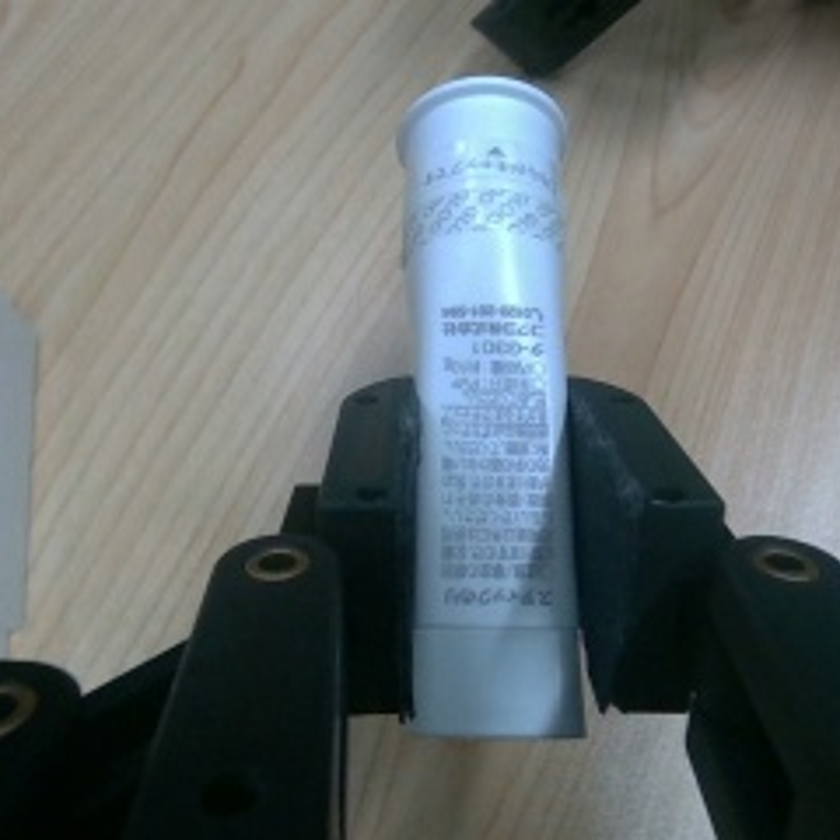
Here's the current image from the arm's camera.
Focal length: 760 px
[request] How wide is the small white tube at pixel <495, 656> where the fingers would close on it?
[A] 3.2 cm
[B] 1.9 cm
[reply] B
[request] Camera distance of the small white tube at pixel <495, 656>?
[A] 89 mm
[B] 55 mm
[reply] A
